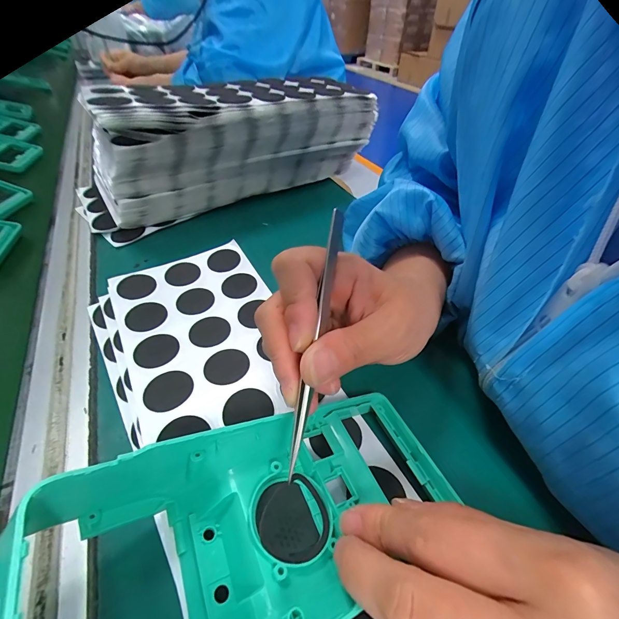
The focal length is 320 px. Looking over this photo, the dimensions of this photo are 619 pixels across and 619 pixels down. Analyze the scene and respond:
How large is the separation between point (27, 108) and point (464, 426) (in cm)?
92.0

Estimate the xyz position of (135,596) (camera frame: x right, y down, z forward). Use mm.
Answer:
(-75, 124, 139)

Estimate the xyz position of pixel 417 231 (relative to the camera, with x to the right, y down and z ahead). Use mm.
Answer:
(74, -53, 221)

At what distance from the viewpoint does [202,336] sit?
23.4cm

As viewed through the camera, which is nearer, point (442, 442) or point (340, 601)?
point (340, 601)

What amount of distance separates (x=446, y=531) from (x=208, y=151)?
33.8 centimetres

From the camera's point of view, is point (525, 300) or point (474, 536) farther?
point (525, 300)

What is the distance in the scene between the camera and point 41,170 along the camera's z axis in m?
0.463

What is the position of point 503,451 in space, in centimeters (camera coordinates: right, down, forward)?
(10.7, 7.9, 17.9)

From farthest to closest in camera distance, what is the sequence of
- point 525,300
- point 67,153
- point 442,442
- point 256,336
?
point 67,153 → point 256,336 → point 442,442 → point 525,300

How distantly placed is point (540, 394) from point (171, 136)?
0.329 meters

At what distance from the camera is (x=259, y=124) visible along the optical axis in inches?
12.94

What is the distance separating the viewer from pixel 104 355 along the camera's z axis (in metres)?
0.226

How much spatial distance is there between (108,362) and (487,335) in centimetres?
23.9

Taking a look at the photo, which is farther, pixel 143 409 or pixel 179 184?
pixel 179 184

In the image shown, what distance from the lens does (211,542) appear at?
14.2 centimetres

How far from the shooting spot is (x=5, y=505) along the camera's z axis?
0.172m

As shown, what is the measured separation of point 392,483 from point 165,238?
0.312 m

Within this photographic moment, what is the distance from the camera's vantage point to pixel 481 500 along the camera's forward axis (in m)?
0.161

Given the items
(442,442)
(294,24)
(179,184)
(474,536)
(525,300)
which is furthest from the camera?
(294,24)

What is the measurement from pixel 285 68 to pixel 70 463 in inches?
28.61

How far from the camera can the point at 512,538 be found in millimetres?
98

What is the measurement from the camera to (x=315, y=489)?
15.7 cm
